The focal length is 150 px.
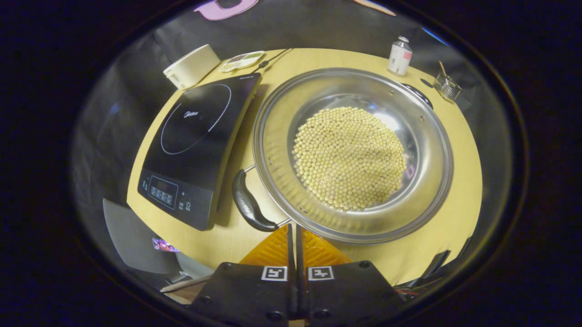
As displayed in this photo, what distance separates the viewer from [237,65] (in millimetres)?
361

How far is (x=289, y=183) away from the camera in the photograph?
18.2 cm

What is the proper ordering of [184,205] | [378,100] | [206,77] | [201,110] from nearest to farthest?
[184,205], [378,100], [201,110], [206,77]

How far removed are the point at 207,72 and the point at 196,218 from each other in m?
0.622

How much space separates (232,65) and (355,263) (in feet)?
2.070

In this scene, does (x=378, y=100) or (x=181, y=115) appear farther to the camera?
(x=181, y=115)

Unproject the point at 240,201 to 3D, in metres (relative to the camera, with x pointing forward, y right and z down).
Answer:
(0.201, -0.075, 0.057)

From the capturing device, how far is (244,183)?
21.9cm

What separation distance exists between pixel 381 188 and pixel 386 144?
0.085 meters

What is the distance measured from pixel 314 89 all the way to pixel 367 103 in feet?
0.339

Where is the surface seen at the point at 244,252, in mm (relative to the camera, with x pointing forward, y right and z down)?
(184, -73, 153)

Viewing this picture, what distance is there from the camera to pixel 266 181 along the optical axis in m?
0.159

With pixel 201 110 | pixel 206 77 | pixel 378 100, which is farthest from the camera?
pixel 206 77

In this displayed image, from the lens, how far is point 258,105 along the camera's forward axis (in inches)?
11.14

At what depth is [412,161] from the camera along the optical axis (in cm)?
17.8

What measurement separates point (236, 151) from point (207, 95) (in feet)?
0.588

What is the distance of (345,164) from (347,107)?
0.124 metres

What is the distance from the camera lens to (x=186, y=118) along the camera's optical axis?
0.237 meters

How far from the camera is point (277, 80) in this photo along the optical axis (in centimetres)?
31.2

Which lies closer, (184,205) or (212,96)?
(184,205)

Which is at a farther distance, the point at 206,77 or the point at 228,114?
the point at 206,77

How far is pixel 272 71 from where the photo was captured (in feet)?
1.103

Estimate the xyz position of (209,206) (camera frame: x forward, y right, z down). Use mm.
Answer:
(166, -108, 59)
